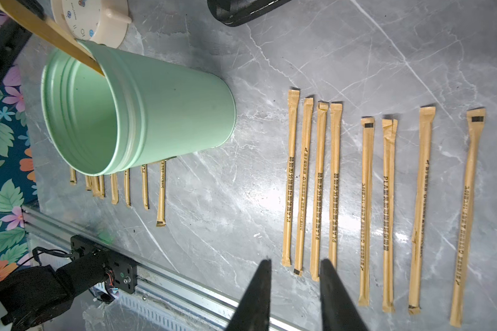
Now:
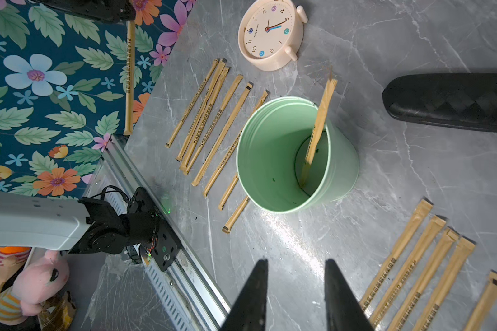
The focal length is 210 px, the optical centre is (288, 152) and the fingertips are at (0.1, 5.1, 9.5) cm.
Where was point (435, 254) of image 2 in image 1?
[318, 132]
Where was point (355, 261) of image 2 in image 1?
[267, 180]
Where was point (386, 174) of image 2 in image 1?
[255, 86]
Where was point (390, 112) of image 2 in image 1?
[222, 21]
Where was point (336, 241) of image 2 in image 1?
[246, 173]
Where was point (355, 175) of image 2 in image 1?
[232, 104]
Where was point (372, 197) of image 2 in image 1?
[254, 115]
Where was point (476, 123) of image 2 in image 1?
out of view
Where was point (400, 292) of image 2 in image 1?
[309, 181]
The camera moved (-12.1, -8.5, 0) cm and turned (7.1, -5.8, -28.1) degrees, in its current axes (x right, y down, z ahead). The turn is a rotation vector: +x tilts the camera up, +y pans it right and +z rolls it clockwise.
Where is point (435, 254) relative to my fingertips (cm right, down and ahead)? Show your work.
Same point in image 1: (318, 132)
Lens distortion: small
Corrected for the turn = (318, 132) rotated by (-7.1, 5.8, 28.1) degrees = (339, 179)
Shift in x = 339 - 435 = -96 px
Pixels from centre = 339 - 288 = 51 px
Depth = (focal length × move right - pixels from centre × move ahead) / shift = (210 × (-12.1) - 51 × 0) / (-96) = (-2541 - 0) / (-96) = -2541 / (-96) = 26.5 cm
Right of the camera ≈ 18.5 cm
Down from the camera ≈ 12.1 cm
From the fingertips = (right, down, depth) - fingertips = (18.5, 12.1, 26.5) - (0.1, 5.1, 9.5) = (18.4, 7.0, 17.0) cm
Between the fingers? no
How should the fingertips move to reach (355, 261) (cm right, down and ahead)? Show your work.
Same point in image 1: (267, 180)
Lens distortion: small
Corrected for the turn = (267, 180) rotated by (-7.1, 5.8, 28.1) degrees = (270, 197)
Shift in x = 270 - 355 = -85 px
Pixels from centre = 270 - 288 = -18 px
Depth = (focal length × move right - pixels from centre × move ahead) / shift = (210 × (-12.1) - (-18) × 0) / (-85) = (-2541 - 0) / (-85) = -2541 / (-85) = 29.9 cm
Right of the camera ≈ 9.5 cm
Down from the camera ≈ 14.6 cm
From the fingertips = (right, down, depth) - fingertips = (9.5, 14.6, 29.9) - (0.1, 5.1, 9.5) = (9.4, 9.5, 20.4) cm
Between the fingers? no
